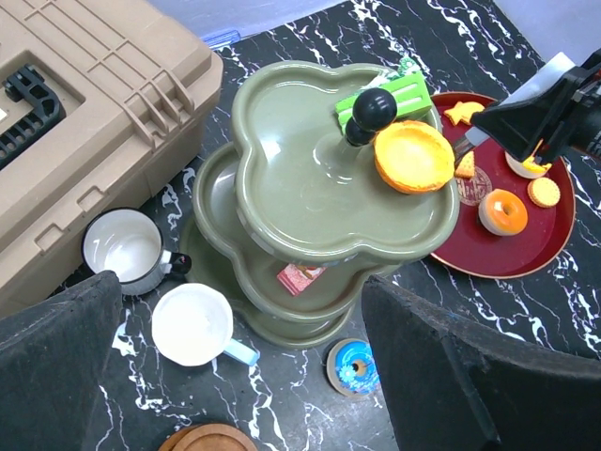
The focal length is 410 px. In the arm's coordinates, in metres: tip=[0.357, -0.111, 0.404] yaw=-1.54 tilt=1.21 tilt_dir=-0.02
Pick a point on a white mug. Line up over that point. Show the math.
White mug: pixel (191, 317)
Spot straight below the gripper: (209, 335)
Offset right in the image ≈ -0.019 m
Offset up in the image ≈ 0.018 m
Image right, in the arm's axes = (cos(yaw), sin(yaw)) = (cos(-1.54), sin(-1.54)) = (0.031, -1.000)
Image up, in the arm's axes = (-sin(yaw), cos(yaw)) = (1.000, 0.031)
Move = offset right × image right + offset up × image up = -0.019 × (0.031, -1.000) + 0.018 × (1.000, 0.031) = (0.017, 0.020) m
Target = tip + move = (0.357, -0.111) + (0.017, 0.020) = (0.374, -0.091) m
Distance to move = √(0.017² + 0.020²) = 0.026 m
Lined up before moving (within 0.02 m)? 0.026 ≥ 0.02, so no
